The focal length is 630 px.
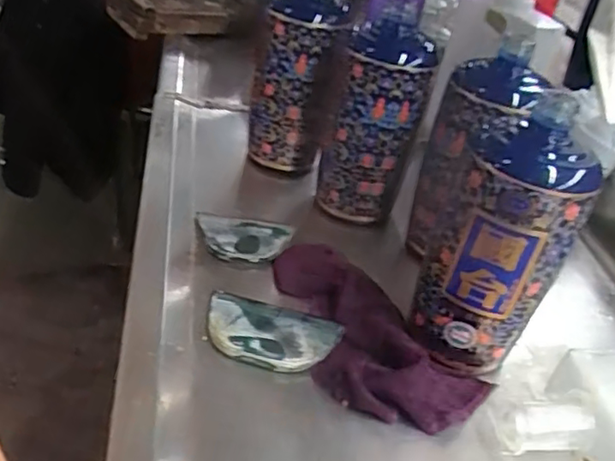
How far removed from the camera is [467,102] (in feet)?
1.538

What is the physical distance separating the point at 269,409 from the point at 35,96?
45.31 inches

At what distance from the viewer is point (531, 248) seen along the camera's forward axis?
367mm

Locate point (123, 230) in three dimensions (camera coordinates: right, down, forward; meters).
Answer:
(-0.460, -0.001, 1.571)

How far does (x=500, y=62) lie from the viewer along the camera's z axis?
0.472 meters

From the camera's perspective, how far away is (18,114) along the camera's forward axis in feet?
4.295

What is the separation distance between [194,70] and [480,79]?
471mm

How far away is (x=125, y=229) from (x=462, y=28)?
1.084 meters

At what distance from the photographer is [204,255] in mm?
500

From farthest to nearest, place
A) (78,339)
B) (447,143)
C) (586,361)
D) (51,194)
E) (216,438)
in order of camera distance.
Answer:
(51,194) > (78,339) > (447,143) > (586,361) > (216,438)

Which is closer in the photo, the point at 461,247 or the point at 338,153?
the point at 461,247

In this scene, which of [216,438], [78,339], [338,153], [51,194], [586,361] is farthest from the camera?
[51,194]

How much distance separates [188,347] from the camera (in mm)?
418

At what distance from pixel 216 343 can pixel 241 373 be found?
2.7 cm

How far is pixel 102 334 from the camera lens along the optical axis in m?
1.157

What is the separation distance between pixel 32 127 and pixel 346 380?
1.152 metres

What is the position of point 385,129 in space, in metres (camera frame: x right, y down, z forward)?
(0.065, -0.083, 0.519)

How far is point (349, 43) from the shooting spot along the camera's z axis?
542 millimetres

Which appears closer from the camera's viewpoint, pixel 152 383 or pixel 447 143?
pixel 152 383

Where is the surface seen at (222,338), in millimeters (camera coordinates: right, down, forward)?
(-56, 72, 415)

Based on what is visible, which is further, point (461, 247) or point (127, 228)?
point (127, 228)

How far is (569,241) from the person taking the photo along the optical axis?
376mm

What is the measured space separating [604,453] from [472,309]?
110 millimetres
